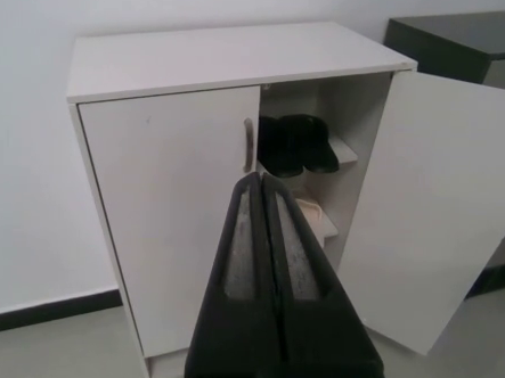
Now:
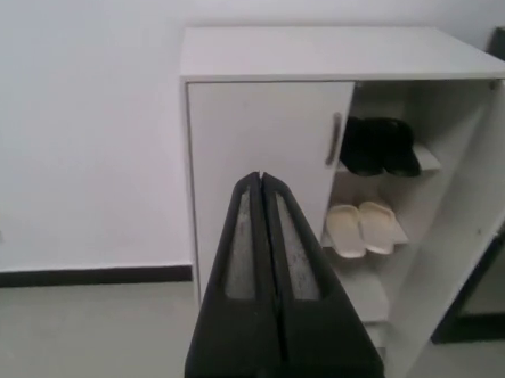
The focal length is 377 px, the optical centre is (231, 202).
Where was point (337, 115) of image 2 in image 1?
[248, 121]
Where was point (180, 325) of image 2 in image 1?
[122, 354]
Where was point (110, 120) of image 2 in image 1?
[5, 147]
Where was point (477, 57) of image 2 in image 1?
[375, 50]
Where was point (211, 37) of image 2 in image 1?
[105, 47]
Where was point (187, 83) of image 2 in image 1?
[78, 105]
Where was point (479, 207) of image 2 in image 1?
[396, 195]
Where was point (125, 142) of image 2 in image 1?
[28, 169]
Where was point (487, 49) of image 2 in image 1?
[384, 40]
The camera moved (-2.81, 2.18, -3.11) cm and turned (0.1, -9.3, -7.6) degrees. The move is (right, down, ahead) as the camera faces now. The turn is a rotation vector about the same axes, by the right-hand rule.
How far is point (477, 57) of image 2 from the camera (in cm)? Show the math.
Same point in image 1: (375, 50)
Lens distortion: small
With the camera's turn undone = (375, 50) rotated by (-0.1, 9.3, 7.6) degrees = (471, 64)
Shift in y = 64 − 57 = 7 px, too small to triangulate
Estimated depth ≈ 50.2 cm
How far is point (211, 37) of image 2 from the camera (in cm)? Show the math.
Same point in image 1: (105, 47)
Lens distortion: small
With the camera's turn undone = (105, 47) rotated by (-0.1, 9.3, 7.6) degrees = (190, 42)
Shift in x = 190 − 211 = -21 px
Pixels from centre = 190 − 231 = -41 px
Depth = (focal length × move right − pixels from centre × move ahead) / shift = (377 × (-2.81) − (-41) × (-3.11)) / (-21) = (-1059.37 − 127.51) / (-21) = -1186.88 / (-21) = 56.5 cm
